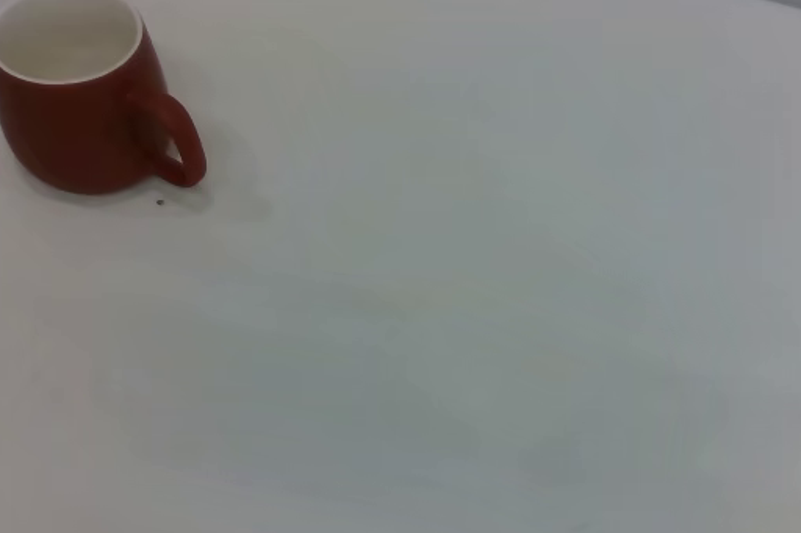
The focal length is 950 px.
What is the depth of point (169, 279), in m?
0.544
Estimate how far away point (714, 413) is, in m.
0.530
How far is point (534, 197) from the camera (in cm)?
59.9
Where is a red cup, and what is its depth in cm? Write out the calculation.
Pixel: (88, 113)
Endpoints: (6, 139), (158, 65)
Apparent size = sqrt((158 - 6)^2 + (139 - 65)^2) = 169 px
True size ≈ 9.4 cm
Depth = focal length * true size / apparent size = 950 * 9.4 / 169 = 52.8 cm
